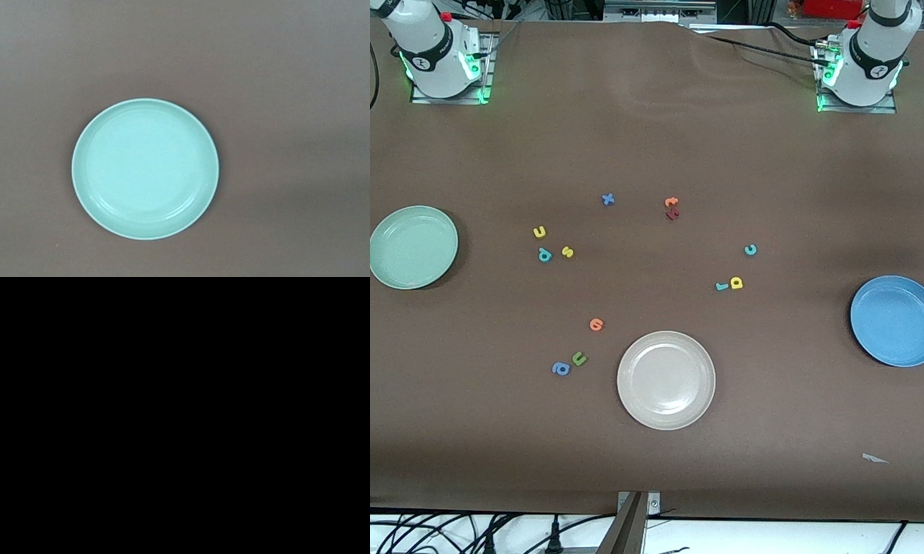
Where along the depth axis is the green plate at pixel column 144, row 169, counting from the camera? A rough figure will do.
56 centimetres
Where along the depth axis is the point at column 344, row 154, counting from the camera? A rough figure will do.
58 centimetres
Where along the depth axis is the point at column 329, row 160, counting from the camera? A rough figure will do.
58 centimetres
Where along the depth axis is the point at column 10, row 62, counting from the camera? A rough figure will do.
52 centimetres
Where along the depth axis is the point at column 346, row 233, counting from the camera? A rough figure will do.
60 centimetres
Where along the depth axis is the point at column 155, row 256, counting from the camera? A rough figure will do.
59 centimetres
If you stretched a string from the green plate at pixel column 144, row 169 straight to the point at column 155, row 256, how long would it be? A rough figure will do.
14 centimetres
